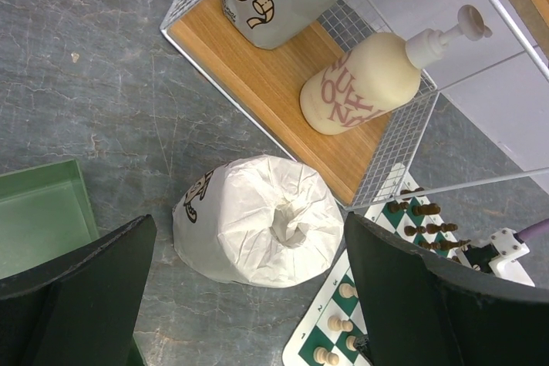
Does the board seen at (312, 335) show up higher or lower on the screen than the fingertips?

The board seen at (312, 335) is lower in the camera image.

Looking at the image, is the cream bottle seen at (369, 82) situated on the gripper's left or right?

Right!

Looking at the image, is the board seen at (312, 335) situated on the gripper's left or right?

Right!

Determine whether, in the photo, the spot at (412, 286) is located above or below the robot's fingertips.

The spot at (412, 286) appears below the robot's fingertips in the photo.

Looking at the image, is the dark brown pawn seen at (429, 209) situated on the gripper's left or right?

Right!

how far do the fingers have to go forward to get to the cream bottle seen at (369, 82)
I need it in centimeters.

Around 19.6 centimeters forward.

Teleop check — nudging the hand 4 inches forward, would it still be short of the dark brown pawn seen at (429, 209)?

yes

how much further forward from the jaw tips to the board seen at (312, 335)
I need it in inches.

I'd say 0.8 inches.

